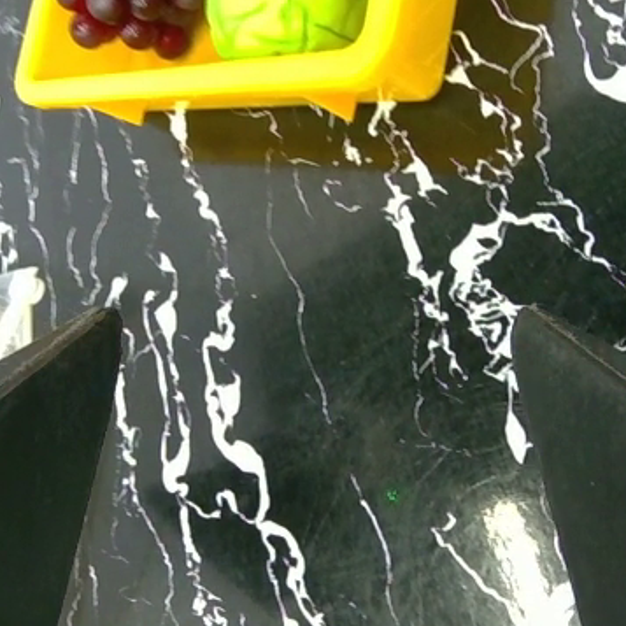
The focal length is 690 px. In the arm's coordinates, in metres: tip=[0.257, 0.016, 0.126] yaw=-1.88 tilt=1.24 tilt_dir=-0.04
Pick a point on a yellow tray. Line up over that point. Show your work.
Yellow tray: pixel (398, 53)
Spot straight below the gripper: (526, 363)
Gap right in the image ≈ -0.012 m
Gap up in the image ≈ 0.099 m
Image right, in the arm's axes = (cos(yaw), sin(yaw)) = (cos(-1.88), sin(-1.88)) = (-0.304, -0.953)
Image up, in the arm's axes = (-sin(yaw), cos(yaw)) = (0.953, -0.304)
Move = gap right × image right + gap up × image up = -0.012 × (-0.304, -0.953) + 0.099 × (0.953, -0.304) = (0.098, -0.019) m
Goal = tip + move = (0.257, 0.016) + (0.098, -0.019) = (0.355, -0.003) m
Distance to move = √(0.098² + (-0.019)²) = 0.100 m
Lined up before the move (within 0.02 m)? 0.100 ≥ 0.02, so no
